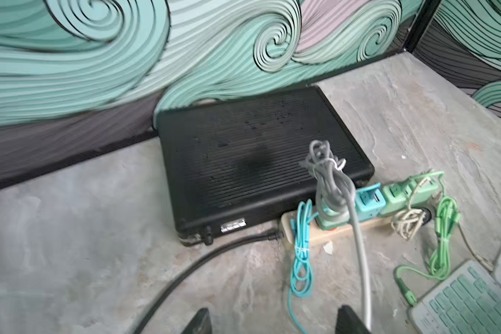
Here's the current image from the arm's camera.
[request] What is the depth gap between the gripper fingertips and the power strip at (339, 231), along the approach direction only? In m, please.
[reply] 0.222
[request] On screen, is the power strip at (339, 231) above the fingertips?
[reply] yes
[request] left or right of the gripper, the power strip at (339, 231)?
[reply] right
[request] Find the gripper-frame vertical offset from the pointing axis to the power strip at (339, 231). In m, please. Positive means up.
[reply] -0.146
